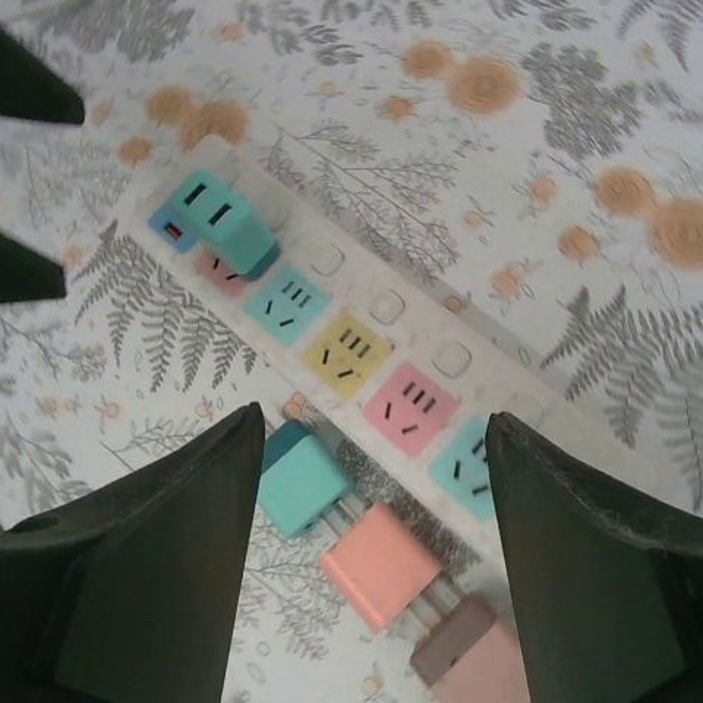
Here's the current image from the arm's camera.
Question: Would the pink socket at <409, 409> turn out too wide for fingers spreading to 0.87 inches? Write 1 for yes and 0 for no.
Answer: 1

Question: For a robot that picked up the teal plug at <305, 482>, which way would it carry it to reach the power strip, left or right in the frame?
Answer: Right

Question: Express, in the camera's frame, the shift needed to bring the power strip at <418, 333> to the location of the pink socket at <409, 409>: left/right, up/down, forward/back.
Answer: 0.2 inches left / 1.4 inches down / 0.4 inches back

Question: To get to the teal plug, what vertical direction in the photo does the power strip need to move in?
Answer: Down

